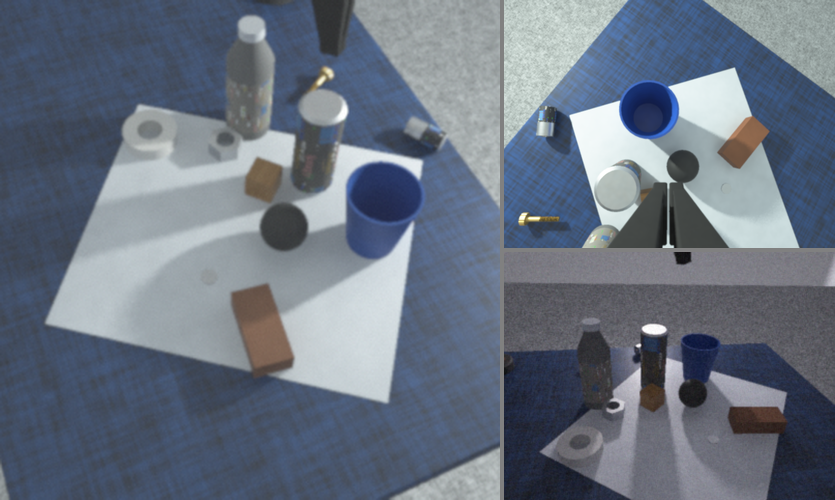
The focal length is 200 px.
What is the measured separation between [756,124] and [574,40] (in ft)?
4.090

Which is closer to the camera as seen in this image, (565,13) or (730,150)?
(730,150)

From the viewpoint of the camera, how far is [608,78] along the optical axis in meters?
0.384

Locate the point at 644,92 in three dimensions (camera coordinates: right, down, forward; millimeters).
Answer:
(-41, -52, 329)

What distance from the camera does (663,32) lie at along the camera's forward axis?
0.407 m

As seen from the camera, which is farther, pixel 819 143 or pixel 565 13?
pixel 565 13

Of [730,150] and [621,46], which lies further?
[621,46]

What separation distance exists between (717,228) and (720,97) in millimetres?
249

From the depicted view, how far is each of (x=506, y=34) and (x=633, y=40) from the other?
1.245 m

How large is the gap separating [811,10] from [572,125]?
183.4cm

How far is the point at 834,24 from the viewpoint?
1490 millimetres

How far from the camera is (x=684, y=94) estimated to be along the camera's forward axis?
1.306ft

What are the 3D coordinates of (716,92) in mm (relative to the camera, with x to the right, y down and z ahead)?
(94, -63, 407)

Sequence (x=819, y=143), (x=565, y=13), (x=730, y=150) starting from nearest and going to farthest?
(x=730, y=150) → (x=819, y=143) → (x=565, y=13)

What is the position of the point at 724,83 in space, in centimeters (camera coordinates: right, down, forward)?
(11.0, -8.2, 41.1)

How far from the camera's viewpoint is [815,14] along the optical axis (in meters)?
1.479

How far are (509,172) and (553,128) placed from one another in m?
0.105

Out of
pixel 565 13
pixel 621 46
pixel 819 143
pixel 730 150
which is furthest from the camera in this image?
pixel 565 13

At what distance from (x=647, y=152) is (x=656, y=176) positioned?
0.159 feet

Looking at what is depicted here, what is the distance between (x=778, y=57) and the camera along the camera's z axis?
43.3cm

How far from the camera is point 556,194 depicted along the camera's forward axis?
1.150 feet

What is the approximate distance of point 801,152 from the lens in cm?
41.6

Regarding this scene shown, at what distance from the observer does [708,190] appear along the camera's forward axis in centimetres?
38.4
